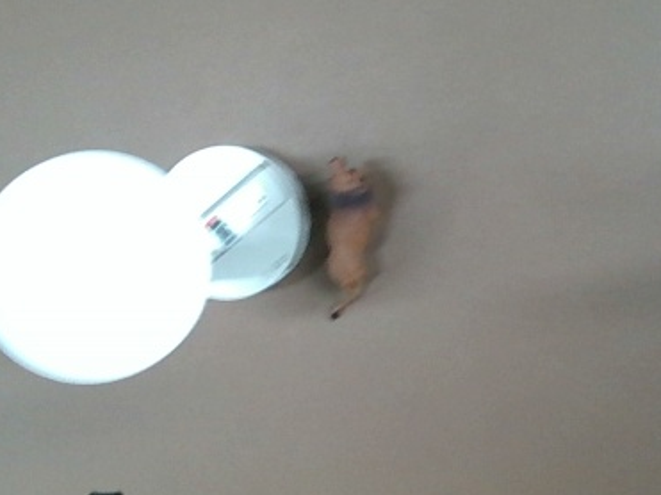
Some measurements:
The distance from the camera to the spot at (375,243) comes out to 550 mm.
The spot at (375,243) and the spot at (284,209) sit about 78 mm from each other.
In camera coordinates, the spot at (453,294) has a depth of 543 mm.
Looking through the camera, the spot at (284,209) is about 526 mm away.
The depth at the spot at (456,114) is 528 mm.
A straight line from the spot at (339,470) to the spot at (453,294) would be 180 mm long.
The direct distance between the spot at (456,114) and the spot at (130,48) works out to 268 mm.
